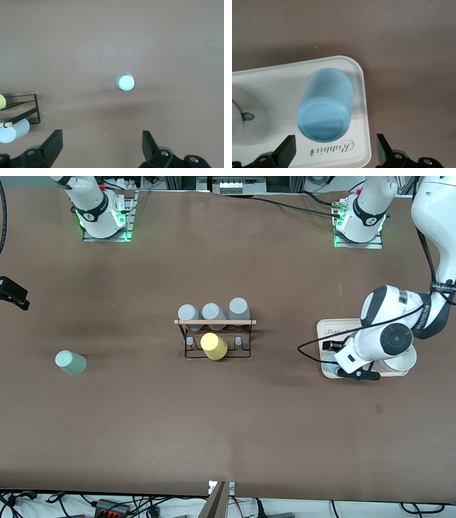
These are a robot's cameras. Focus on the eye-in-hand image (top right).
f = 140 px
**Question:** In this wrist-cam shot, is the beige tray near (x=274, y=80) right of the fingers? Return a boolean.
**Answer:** False

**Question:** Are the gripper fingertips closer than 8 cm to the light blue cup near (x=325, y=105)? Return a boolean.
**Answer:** True

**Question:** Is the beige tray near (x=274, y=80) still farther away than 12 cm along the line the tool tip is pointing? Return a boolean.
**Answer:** False

